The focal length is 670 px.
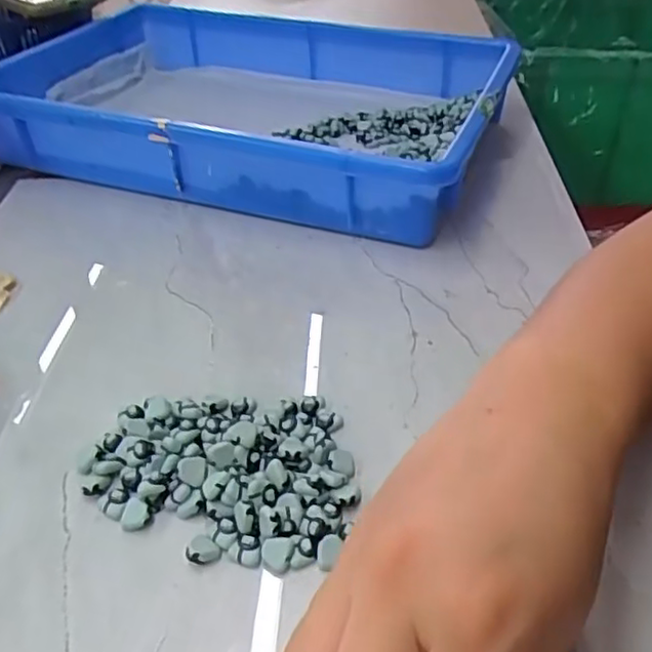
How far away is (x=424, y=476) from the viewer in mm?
189

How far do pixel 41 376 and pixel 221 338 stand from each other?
9.0 centimetres

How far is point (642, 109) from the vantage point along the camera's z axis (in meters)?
0.901

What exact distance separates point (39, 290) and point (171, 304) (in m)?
0.081

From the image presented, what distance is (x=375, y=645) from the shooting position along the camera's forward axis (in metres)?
0.160

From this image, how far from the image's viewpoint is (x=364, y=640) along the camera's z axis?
16.2 cm

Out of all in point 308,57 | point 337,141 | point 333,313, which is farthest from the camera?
point 308,57

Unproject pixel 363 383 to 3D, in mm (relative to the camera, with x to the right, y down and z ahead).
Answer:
(18, 28, 331)

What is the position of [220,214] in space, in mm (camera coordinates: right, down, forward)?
(-71, -75, 457)

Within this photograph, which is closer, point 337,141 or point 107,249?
point 107,249

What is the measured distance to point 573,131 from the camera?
2.945ft

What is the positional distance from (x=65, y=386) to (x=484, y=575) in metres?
0.241

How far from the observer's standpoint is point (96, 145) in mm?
452

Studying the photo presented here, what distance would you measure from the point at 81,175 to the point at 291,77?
22.4 cm

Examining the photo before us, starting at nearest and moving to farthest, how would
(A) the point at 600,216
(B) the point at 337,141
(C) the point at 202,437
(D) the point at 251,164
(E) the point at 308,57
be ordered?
(C) the point at 202,437
(D) the point at 251,164
(B) the point at 337,141
(E) the point at 308,57
(A) the point at 600,216

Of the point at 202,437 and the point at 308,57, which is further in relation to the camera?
the point at 308,57

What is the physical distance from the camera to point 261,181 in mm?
425

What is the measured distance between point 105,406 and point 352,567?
0.180m

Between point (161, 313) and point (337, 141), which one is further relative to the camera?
point (337, 141)

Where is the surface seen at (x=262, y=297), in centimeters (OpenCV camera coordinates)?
(-3.6, -1.6, 38.2)

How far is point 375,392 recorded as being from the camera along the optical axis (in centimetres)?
32.6

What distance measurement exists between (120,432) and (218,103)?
0.418 metres

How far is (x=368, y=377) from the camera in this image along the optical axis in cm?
33.4
